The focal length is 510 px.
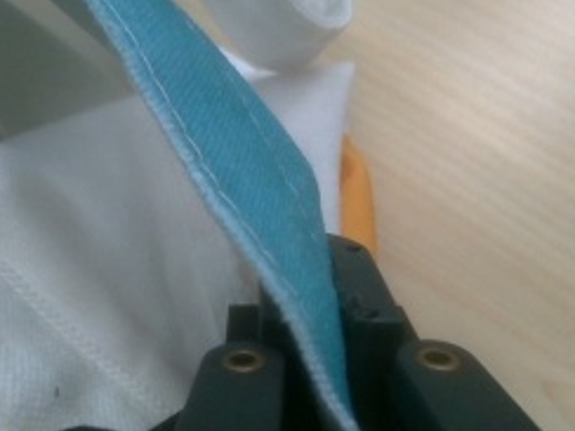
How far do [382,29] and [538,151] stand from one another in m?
0.093

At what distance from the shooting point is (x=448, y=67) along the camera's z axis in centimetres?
24.2

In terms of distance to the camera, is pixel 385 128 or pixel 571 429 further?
pixel 385 128

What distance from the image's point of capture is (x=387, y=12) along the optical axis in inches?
10.26

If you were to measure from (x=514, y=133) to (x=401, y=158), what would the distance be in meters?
0.054

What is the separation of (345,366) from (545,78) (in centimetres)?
21.5

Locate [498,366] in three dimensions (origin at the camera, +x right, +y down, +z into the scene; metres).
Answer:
(0.067, 0.048, 0.164)

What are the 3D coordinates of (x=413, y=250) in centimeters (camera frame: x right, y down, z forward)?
(4.5, 1.3, 18.5)

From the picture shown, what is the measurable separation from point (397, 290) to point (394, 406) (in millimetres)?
107

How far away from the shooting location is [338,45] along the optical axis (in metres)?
0.243

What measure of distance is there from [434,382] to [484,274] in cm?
12.7

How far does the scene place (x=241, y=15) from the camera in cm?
20.3

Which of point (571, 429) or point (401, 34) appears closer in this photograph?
point (571, 429)

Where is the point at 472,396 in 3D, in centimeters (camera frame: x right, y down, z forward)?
(2.3, 2.2, 6.3)

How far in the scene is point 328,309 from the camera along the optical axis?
8.1cm

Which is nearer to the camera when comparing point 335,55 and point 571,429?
point 571,429

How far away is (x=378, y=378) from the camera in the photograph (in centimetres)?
7.7

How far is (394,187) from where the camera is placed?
7.88 inches

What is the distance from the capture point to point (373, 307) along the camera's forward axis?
3.15 inches

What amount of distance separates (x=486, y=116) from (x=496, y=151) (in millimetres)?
20

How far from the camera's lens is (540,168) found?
213 millimetres
